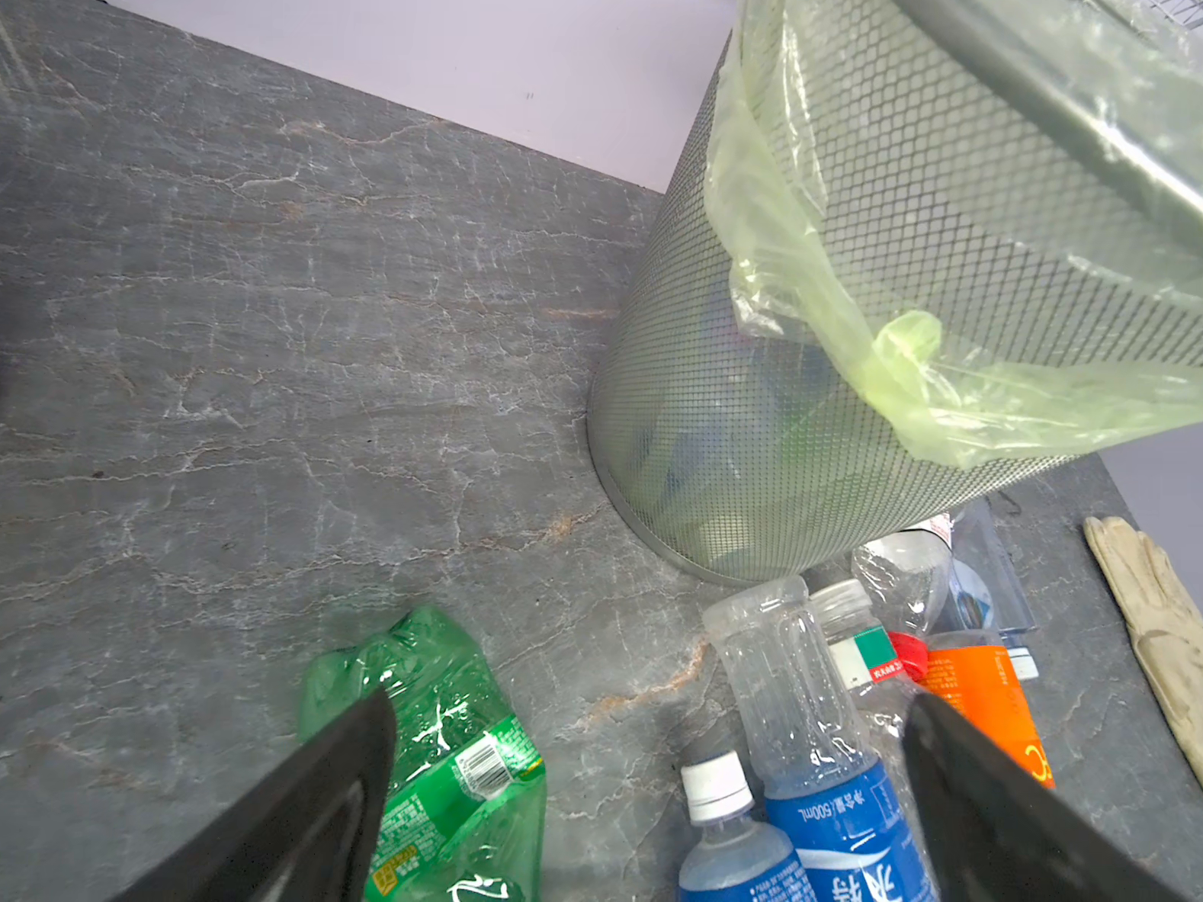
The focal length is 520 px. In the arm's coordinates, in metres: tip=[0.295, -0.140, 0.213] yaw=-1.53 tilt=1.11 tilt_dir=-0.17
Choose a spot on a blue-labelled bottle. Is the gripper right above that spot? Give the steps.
Blue-labelled bottle: at (836, 828)
Spot straight below the gripper: (477, 784)
Error right in the image: about 0.164 m
Error up in the image: about -0.017 m
Image right, in the arm's axes = (cos(yaw), sin(yaw)) = (cos(-1.53), sin(-1.53)) = (0.041, -0.999)
Image up, in the arm's axes = (-sin(yaw), cos(yaw)) = (0.999, 0.041)
Move = error right * image right + error up * image up = 0.164 * (0.041, -0.999) + (-0.017) * (0.999, 0.041) = (-0.010, -0.165) m
Goal = tip + move = (0.295, -0.140) + (-0.010, -0.165) = (0.285, -0.305) m
Distance to move = sqrt((-0.010)^2 + (-0.165)^2) = 0.165 m
Lined up (within 0.02 m)? 0.165 >= 0.02, so no
